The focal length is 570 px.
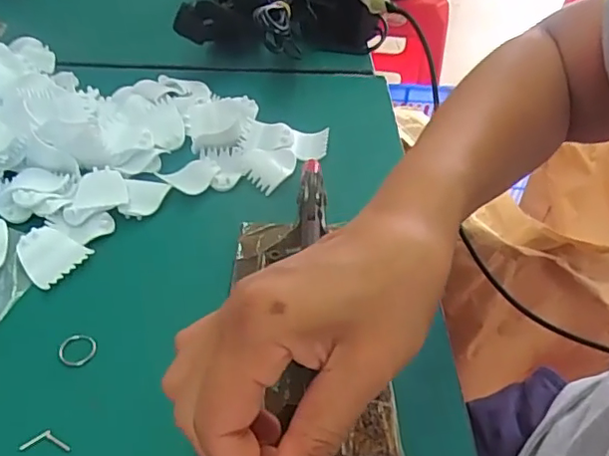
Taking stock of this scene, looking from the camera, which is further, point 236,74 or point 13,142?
point 236,74

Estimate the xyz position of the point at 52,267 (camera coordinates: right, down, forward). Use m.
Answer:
(-0.164, 0.026, 0.367)

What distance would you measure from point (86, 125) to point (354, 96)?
0.277 m

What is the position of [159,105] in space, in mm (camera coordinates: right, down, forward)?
(-122, -104, 478)

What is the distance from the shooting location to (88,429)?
0.983 feet

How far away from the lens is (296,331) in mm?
199

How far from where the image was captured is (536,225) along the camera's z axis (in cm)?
58.6

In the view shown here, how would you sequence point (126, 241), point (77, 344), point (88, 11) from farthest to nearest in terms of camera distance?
point (88, 11)
point (126, 241)
point (77, 344)

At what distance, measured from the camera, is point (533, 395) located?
1.503ft

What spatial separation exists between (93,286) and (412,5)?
1.233 meters

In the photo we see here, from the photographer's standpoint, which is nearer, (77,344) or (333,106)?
(77,344)

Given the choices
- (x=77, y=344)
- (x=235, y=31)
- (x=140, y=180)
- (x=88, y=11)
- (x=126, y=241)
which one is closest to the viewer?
(x=77, y=344)

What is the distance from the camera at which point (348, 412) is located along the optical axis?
0.207 metres

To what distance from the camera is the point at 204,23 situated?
0.529 metres

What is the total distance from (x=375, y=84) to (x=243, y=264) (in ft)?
0.949

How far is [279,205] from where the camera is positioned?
42.6 cm

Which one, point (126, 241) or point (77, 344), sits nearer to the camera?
point (77, 344)

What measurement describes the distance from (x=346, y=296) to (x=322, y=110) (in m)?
0.405

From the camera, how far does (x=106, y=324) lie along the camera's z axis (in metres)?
0.347

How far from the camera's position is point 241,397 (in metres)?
0.201

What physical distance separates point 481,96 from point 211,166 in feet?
0.701

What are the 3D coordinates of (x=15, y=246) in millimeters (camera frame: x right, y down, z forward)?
(-192, 12, 374)

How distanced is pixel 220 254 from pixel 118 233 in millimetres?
75
